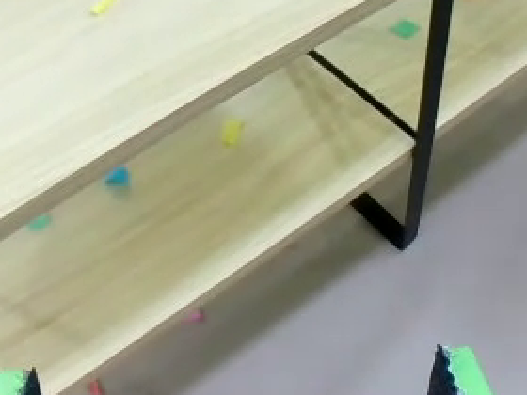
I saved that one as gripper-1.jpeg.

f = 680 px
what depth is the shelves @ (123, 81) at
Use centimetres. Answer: 35.8 centimeters
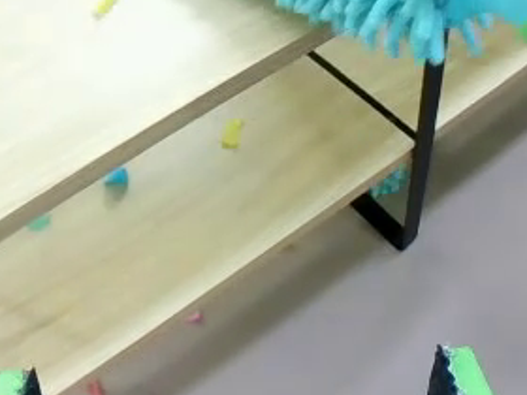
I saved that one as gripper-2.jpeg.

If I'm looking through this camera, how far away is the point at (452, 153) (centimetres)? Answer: 73.5 centimeters
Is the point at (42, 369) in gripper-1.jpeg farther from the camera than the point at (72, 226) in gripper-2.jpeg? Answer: no
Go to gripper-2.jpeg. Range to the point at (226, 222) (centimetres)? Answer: 51.6 centimeters
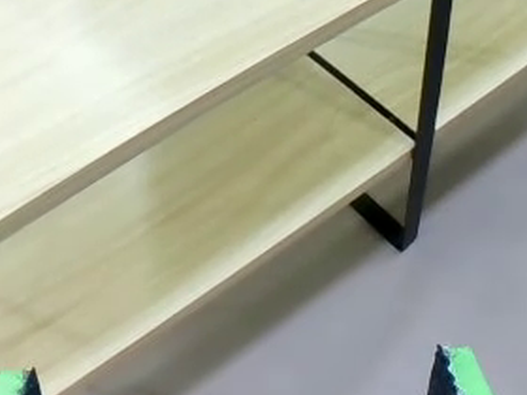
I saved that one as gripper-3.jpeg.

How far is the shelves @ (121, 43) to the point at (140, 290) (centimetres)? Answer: 19.1 centimeters
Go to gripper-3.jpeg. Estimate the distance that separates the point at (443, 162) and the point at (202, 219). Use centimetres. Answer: 32.4 centimeters
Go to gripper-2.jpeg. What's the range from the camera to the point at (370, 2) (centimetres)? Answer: 30.8 centimeters
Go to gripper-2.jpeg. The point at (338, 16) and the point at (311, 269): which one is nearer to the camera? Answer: the point at (338, 16)
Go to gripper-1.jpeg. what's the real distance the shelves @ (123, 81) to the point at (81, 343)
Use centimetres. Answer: 20.5 centimeters
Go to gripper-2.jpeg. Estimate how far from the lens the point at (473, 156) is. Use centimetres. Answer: 72.8 centimeters
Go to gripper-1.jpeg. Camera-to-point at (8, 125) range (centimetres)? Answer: 34.9 centimeters
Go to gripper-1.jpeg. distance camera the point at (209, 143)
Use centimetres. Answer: 56.2 centimeters
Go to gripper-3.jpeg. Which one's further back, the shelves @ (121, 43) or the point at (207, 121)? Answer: the point at (207, 121)
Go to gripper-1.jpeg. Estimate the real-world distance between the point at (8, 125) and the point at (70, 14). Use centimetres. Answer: 9.0 centimeters
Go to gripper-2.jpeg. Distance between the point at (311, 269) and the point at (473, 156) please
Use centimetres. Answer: 22.5 centimeters
